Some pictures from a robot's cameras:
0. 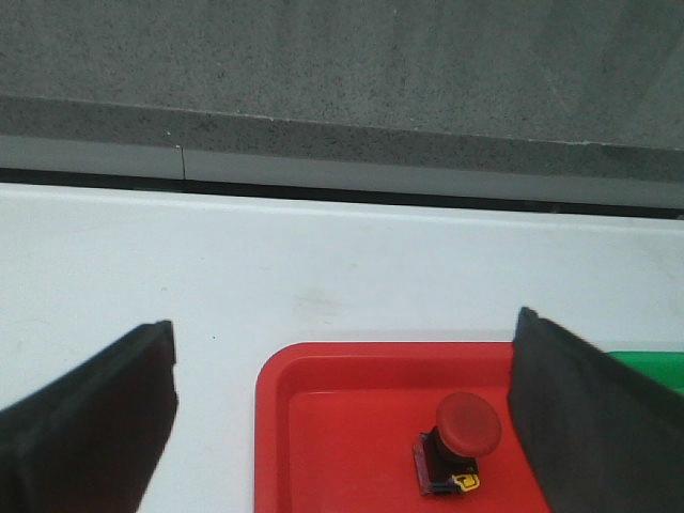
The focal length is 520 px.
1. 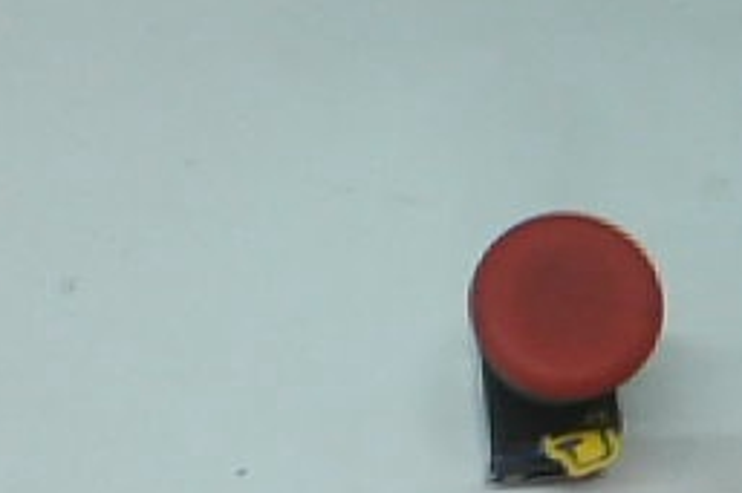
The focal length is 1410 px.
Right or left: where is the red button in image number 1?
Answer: right
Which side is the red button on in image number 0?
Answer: right
